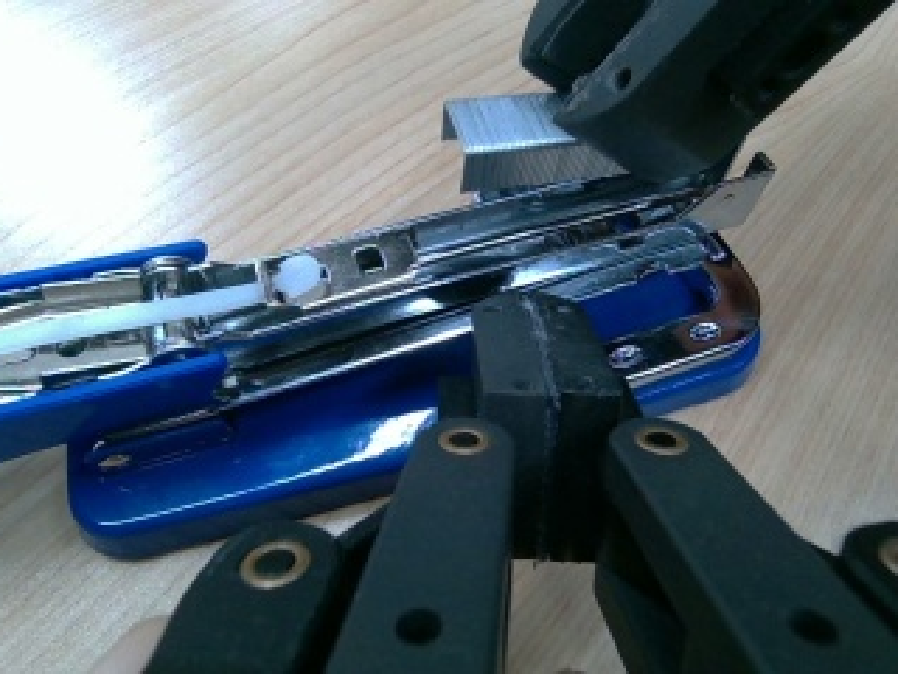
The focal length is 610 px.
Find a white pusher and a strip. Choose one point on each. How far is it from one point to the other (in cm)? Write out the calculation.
White pusher: pixel (296, 276), depth: about 9.6 cm
Strip: pixel (520, 144), depth: about 9.1 cm
Gap in the image plane: about 4.0 cm
Depth gap = 9.6 - 9.1 = 0.5 cm
Distance = sqrt(gap in the image plane^2 + depth gap^2) = sqrt(4.0^2 + 0.5^2) = 4.0 cm
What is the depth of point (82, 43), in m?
0.181
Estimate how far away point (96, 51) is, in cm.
18.0
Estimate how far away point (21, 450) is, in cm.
8.7
